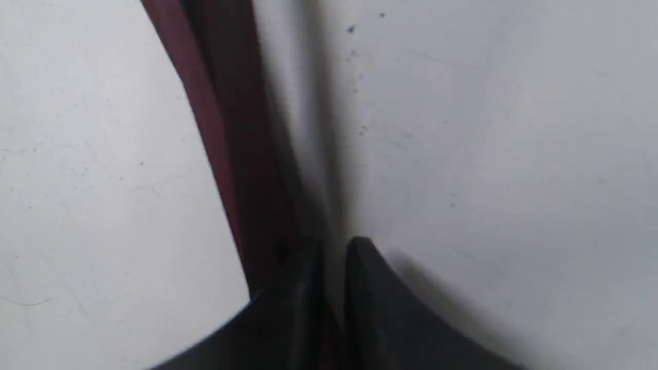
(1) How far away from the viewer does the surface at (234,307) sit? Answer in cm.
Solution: Its depth is about 15 cm.
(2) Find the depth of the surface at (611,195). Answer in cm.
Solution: Roughly 9 cm.
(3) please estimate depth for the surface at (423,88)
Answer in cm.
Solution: Roughly 11 cm from the viewpoint.
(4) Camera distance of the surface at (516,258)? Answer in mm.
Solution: 108 mm from the camera.
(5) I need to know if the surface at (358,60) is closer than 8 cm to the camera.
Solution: no
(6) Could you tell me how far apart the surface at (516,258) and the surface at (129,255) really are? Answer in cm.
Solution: My estimate is 13 cm.
